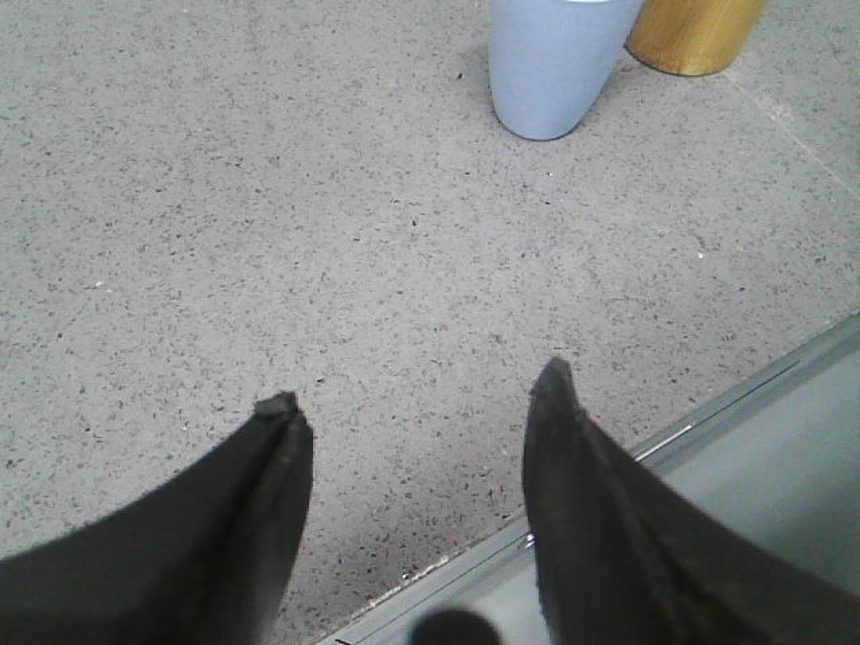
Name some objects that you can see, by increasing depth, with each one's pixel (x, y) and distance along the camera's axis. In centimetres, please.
1. light blue cup: [550, 61]; 33.1 cm
2. golden brown cup: [691, 38]; 40.4 cm

